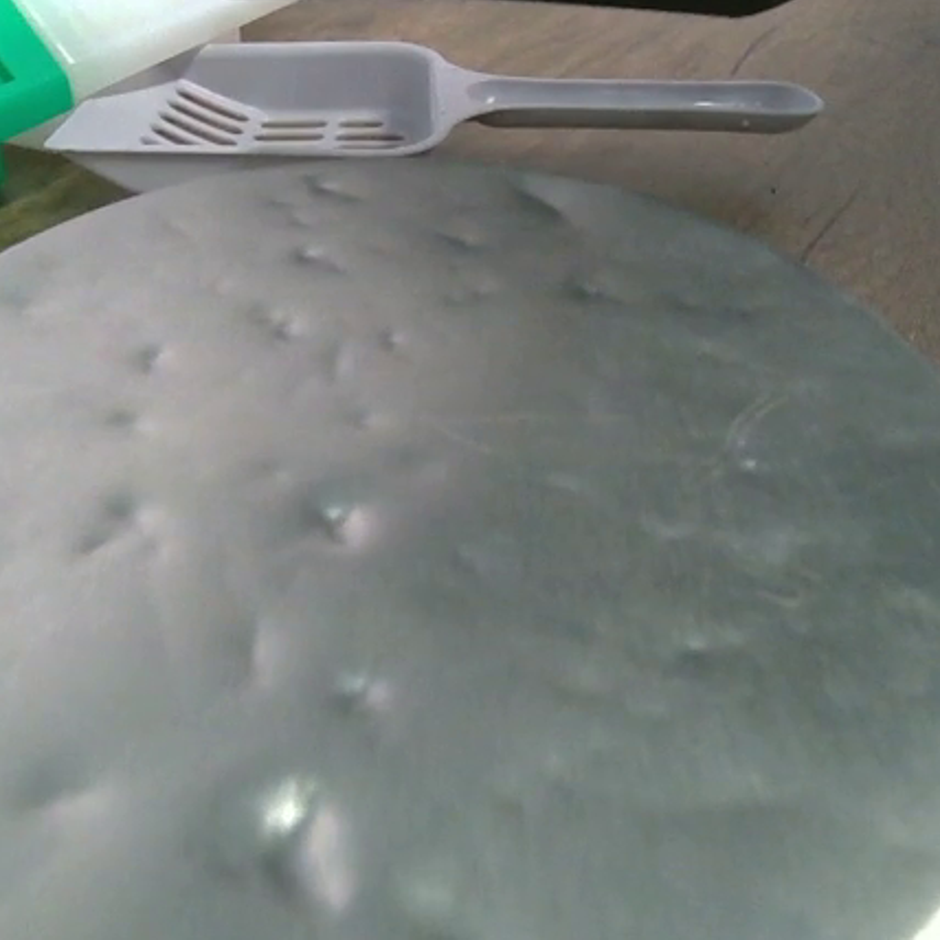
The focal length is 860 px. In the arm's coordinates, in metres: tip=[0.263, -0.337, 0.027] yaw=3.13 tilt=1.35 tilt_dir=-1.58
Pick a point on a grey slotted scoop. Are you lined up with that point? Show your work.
Grey slotted scoop: pixel (258, 99)
Where the gripper would land if lowered vertically: (358, 808)
Error right in the picture ≈ -0.032 m
Error up in the picture ≈ 0.225 m
Picture right, in the arm's axes = (cos(yaw), sin(yaw)) = (cos(3.13), sin(3.13)) = (-1.000, 0.012)
Picture up, in the arm's axes = (-sin(yaw), cos(yaw)) = (-0.012, -1.000)
Move = error right × picture right + error up × picture up = -0.032 × (-1.000, 0.012) + 0.225 × (-0.012, -1.000) = (0.029, -0.225) m
New position = tip + move = (0.263, -0.337) + (0.029, -0.225) = (0.292, -0.562) m
Length of the move = √(0.029² + (-0.225)²) = 0.227 m
Lined up (within 0.02 m)? 0.227 ≥ 0.02, so no
